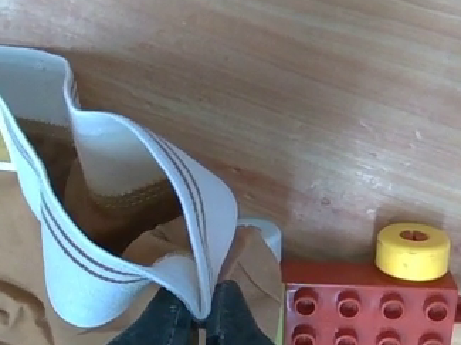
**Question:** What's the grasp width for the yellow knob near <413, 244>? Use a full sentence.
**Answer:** The width of the yellow knob near <413, 244> is 2.6 cm.

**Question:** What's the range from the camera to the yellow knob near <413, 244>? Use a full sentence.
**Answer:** Relative to the camera, the yellow knob near <413, 244> sits at a depth of 22.4 cm.

